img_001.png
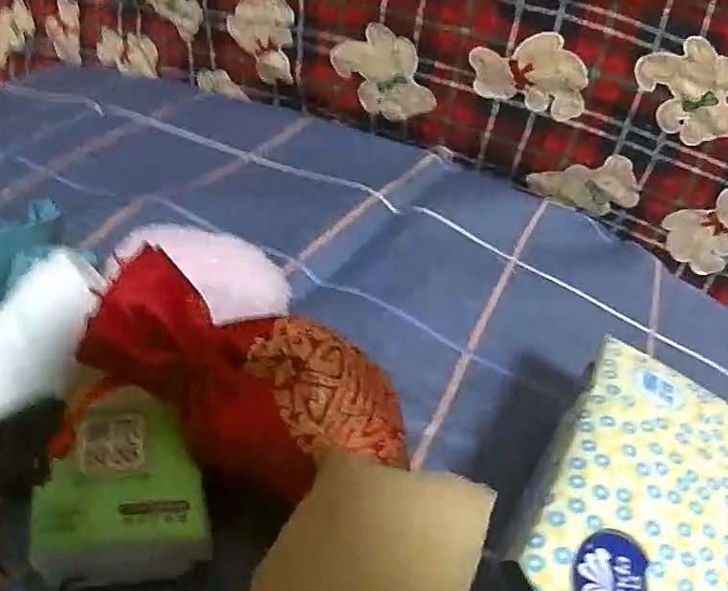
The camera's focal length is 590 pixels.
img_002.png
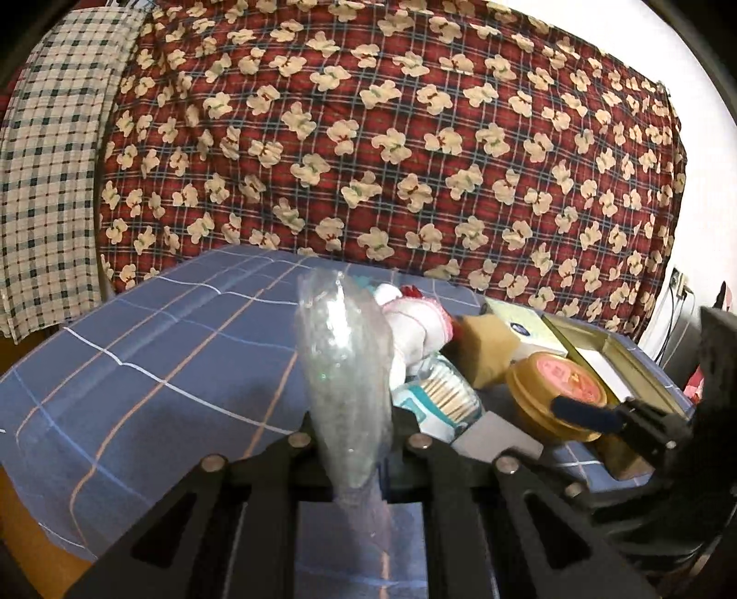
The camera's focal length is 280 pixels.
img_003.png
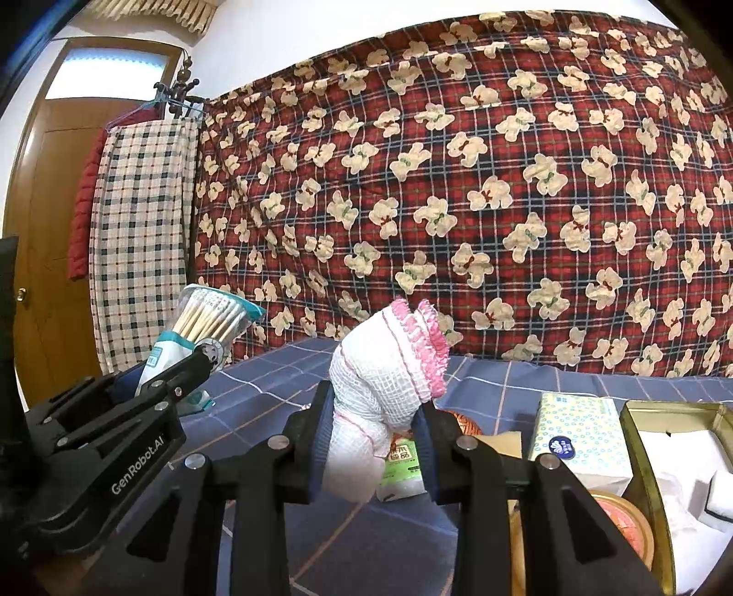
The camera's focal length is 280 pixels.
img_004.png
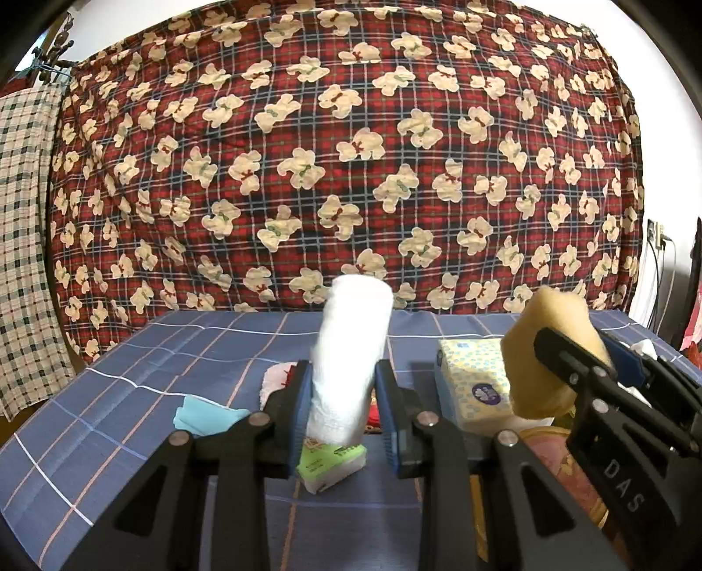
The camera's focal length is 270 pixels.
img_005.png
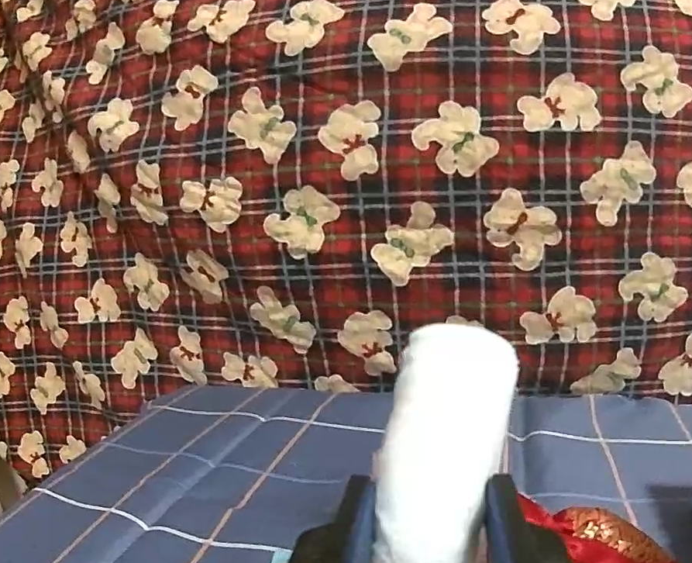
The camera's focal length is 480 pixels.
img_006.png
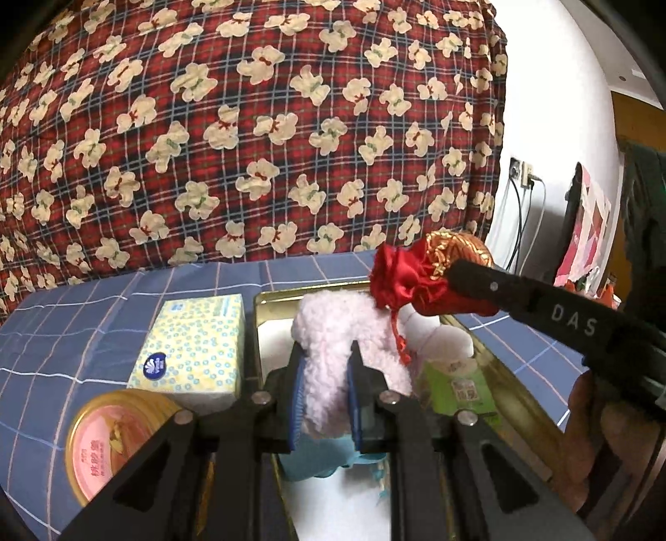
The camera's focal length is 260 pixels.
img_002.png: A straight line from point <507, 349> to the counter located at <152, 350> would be 33.0 centimeters long.
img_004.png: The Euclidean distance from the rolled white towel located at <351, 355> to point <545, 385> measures 10.4 centimeters.
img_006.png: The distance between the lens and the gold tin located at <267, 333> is 26.7 centimeters.
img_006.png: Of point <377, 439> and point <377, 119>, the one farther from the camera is point <377, 119>.
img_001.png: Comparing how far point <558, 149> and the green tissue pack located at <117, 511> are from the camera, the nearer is the green tissue pack located at <117, 511>.
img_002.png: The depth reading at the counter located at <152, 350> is 20.5 centimeters.
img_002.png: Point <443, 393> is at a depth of 18.9 centimeters.
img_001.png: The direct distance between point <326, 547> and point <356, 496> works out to 1.5 centimeters.
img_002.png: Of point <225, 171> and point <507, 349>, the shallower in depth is point <507, 349>.
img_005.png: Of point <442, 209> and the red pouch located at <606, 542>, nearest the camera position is the red pouch located at <606, 542>.
